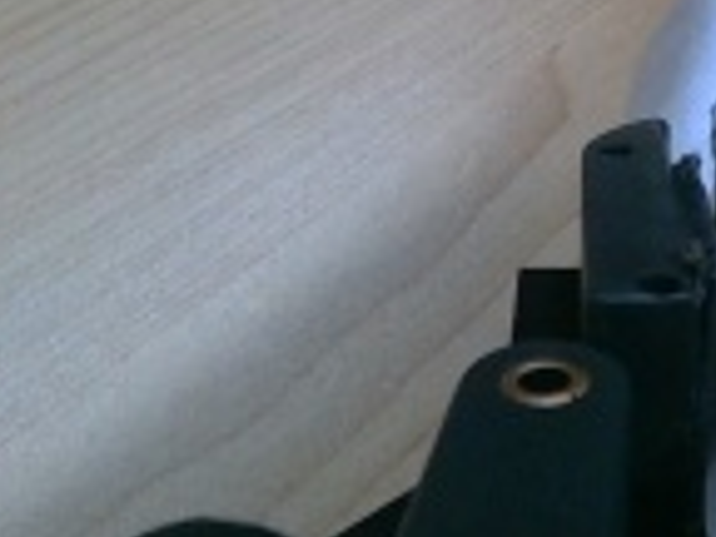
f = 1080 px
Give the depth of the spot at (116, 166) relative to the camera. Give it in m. Roughly 0.185 m from the viewpoint.
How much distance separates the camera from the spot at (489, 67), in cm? I'd say 20.9 cm.
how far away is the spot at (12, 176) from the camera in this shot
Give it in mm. 181 mm from the camera.
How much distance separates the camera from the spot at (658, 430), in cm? Roughly 7.7 cm.
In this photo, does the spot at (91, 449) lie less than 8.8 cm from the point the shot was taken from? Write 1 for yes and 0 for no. 0
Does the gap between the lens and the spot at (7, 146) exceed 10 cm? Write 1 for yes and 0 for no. 1
